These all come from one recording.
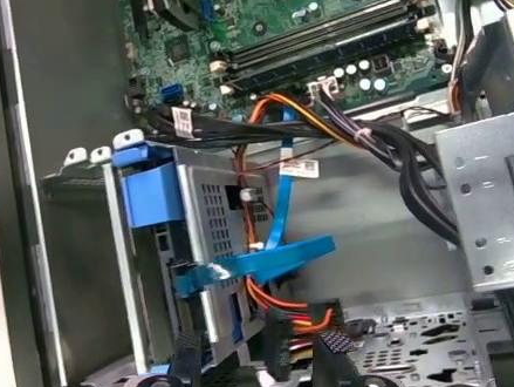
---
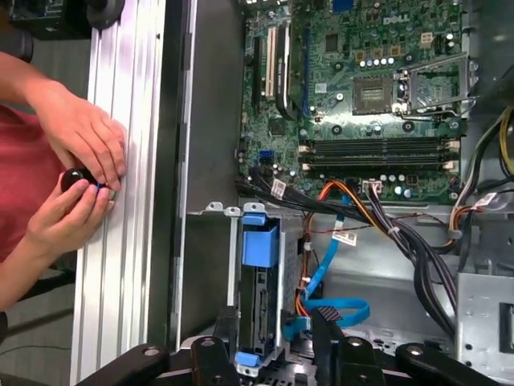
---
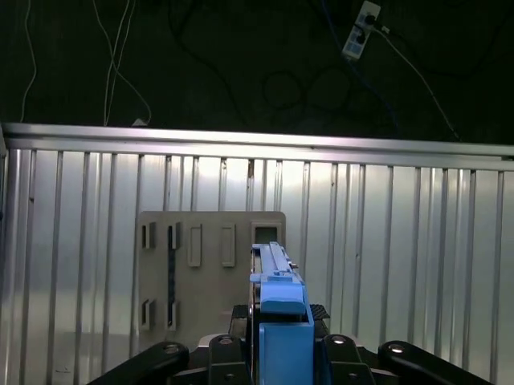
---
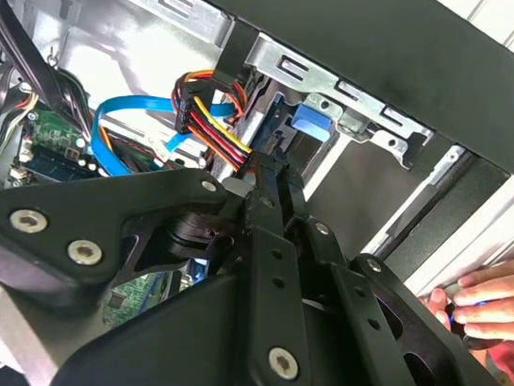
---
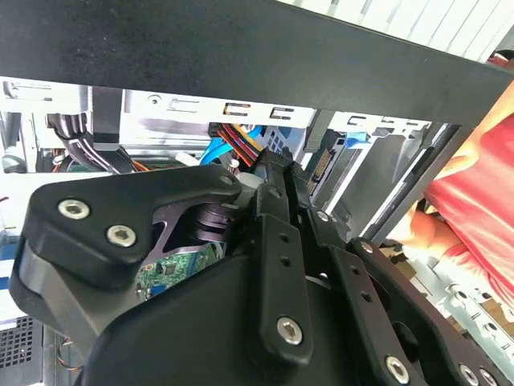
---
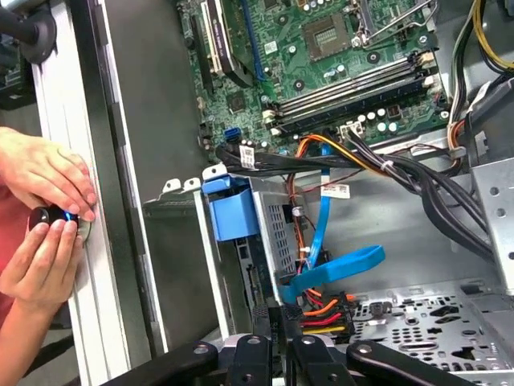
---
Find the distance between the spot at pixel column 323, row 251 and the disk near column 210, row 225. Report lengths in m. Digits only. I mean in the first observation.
0.061
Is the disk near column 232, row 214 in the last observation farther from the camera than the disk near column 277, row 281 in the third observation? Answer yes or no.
yes
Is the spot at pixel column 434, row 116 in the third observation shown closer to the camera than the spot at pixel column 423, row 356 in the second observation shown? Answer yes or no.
no
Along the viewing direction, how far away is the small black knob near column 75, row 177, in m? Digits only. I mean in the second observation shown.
0.462
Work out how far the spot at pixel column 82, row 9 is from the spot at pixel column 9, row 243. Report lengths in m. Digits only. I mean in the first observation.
0.197
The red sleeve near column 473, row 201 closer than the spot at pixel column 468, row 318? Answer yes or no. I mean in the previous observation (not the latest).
yes
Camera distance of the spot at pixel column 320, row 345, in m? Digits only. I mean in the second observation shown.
0.129
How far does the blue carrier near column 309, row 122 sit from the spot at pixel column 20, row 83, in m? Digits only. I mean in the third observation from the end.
0.226
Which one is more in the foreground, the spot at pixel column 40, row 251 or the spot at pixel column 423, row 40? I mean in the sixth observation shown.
spot at pixel column 423, row 40
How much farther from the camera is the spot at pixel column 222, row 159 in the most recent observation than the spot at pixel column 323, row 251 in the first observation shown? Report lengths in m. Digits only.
0.068
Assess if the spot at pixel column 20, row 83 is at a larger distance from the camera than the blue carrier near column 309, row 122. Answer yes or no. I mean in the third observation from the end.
yes
